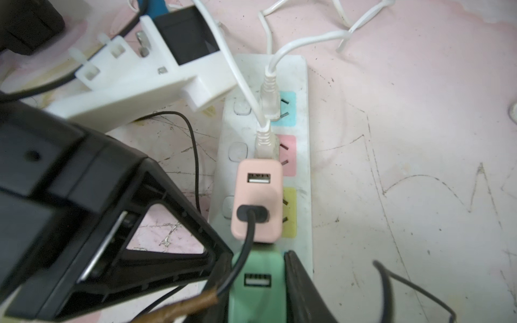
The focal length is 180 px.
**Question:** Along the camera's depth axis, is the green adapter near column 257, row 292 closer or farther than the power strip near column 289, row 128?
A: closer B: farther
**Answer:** A

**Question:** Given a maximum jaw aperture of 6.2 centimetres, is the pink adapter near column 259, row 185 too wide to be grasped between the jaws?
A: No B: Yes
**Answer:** A

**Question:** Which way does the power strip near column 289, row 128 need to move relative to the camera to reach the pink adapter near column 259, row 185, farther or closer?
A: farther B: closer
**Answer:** B

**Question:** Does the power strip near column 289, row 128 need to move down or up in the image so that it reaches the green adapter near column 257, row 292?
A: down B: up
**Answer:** A

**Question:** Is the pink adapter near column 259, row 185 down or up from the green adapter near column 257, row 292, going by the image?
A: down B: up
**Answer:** B

